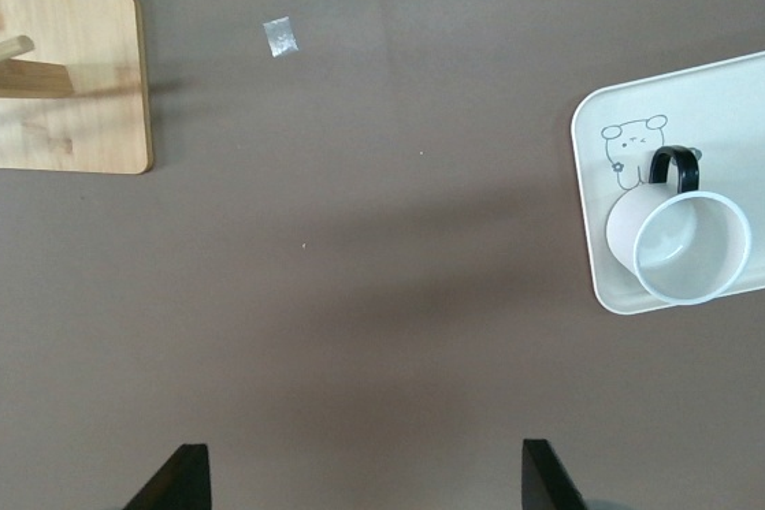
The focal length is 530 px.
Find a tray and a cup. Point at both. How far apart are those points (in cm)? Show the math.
Tray: at (756, 114), depth ≈ 47.8 cm
Cup: at (682, 241), depth ≈ 51.0 cm
Difference across the image ≈ 12.6 cm
Depth difference = 51.0 - 47.8 = 3.2 cm
Distance = sqrt(difference across the image^2 + depth difference^2) = sqrt(12.6^2 + 3.2^2) = 13.0 cm
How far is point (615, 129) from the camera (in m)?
0.484
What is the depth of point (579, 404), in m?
0.559
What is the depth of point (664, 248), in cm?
51.2
